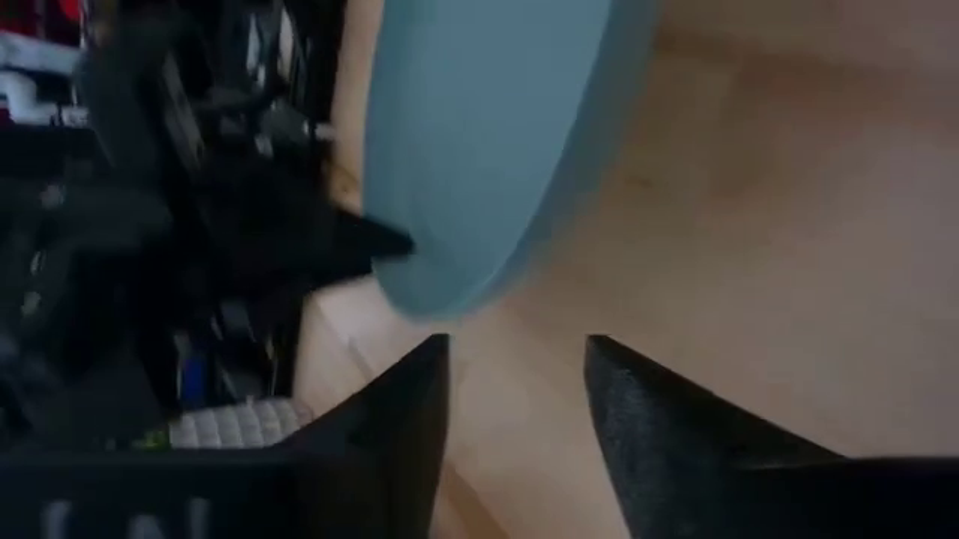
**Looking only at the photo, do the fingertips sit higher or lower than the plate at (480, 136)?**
lower

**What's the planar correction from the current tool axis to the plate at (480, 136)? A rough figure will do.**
1 cm to the left, then 4 cm up

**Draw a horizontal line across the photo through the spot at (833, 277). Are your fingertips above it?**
no

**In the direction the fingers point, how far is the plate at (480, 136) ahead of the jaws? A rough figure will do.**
10 cm

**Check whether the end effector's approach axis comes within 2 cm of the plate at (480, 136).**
no

